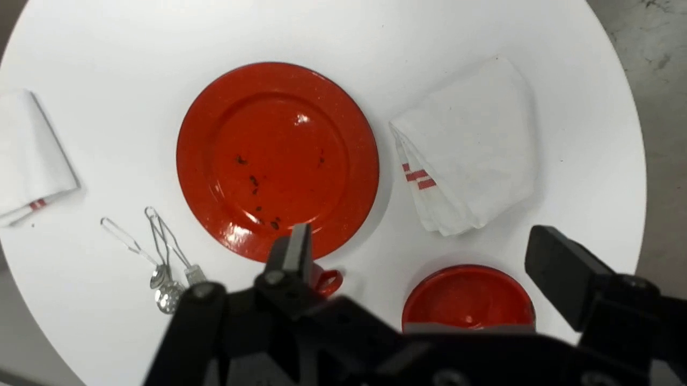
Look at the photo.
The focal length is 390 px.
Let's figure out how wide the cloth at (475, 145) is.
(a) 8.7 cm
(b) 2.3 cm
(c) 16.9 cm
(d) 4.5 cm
c
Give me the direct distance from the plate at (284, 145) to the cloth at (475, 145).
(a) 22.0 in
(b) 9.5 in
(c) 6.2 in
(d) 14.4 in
b
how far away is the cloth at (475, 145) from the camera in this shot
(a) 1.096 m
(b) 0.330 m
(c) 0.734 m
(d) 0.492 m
d
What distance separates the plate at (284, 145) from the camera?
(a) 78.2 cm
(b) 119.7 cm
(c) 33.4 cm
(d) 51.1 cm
d
